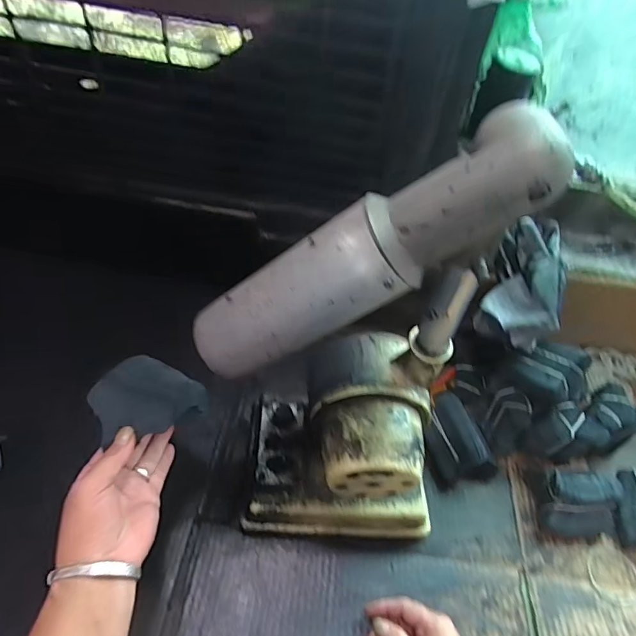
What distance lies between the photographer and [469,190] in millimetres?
246

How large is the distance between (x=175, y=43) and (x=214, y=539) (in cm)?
60.4

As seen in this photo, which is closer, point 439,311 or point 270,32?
point 439,311

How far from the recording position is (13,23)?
0.494 metres

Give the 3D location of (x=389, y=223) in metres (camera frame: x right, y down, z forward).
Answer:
(0.043, -0.056, 0.268)

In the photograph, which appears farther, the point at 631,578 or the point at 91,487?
the point at 631,578

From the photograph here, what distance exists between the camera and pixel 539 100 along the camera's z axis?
54.5cm

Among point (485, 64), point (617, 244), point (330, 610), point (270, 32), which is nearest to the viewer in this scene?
point (330, 610)

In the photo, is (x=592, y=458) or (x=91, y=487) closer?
(x=91, y=487)

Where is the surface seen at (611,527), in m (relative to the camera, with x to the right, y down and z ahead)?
(0.357, 0.255, 0.549)

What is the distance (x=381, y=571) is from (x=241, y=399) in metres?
0.276

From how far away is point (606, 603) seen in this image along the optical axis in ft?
1.663

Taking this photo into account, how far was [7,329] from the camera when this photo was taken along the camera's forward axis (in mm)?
807

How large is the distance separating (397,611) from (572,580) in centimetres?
22.1

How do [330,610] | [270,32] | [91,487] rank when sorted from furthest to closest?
[270,32] > [330,610] > [91,487]

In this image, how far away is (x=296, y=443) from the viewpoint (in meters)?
0.530

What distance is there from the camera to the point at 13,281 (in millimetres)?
822

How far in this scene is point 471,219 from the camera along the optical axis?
0.829 ft

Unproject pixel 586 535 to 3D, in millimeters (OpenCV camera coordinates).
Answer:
(323, 262, 542)

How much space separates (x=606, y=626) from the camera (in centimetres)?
49.0

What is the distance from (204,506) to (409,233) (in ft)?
1.410

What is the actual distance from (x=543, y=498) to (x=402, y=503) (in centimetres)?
21.5

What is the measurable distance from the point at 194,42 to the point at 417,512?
2.076ft
